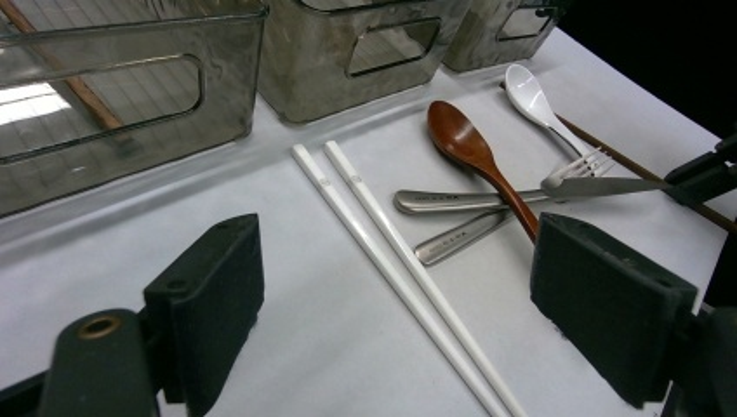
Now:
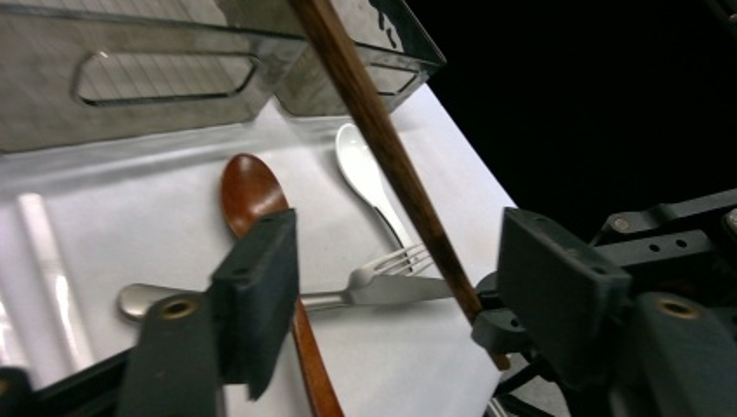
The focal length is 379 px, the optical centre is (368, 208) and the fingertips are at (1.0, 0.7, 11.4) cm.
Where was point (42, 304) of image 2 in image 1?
[360, 201]
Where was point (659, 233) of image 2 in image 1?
out of view
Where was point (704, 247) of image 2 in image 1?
out of view
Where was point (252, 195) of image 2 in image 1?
[450, 131]
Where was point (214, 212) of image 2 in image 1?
[429, 145]
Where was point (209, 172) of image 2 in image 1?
[415, 120]
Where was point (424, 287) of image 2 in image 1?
[613, 184]
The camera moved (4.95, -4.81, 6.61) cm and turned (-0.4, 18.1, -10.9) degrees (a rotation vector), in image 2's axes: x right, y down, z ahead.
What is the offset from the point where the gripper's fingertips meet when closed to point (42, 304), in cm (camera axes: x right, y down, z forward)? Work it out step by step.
Match in image 1: (360, 201)
Lens distortion: small
Without the rotation = (360, 201) rotated by (0.4, -18.1, 10.9) degrees = (238, 184)
Shift in x = 238 − 42 = 196 px
Pixels from centre = 238 − 368 = -130 px
Depth = (focal length × move right − pixels from centre × move ahead) ÷ shift = (379 × 4.95 − (-130) × 6.61) ÷ 196 = (1876.05 − (-859.3)) ÷ 196 = 2735.35 ÷ 196 = 14.0 cm
Right of the camera ≈ -12.2 cm
Down from the camera ≈ 3.6 cm
Offset = (right, down, depth) − fingertips = (-12.2, 3.6, 14.0) − (1.0, 0.7, 11.4) = (-13.2, 2.9, 2.6) cm
Between the fingers? no
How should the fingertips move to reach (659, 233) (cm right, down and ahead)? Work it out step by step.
Match in image 1: out of view, so can't triangulate
Depth by eye ≈ 14.5 cm
Right of the camera ≈ 11.3 cm
Down from the camera ≈ 1.0 cm
Offset = (right, down, depth) − fingertips = (11.3, 1.0, 14.5) − (1.0, 0.7, 11.4) = (10.3, 0.3, 3.1) cm
Between the fingers? no
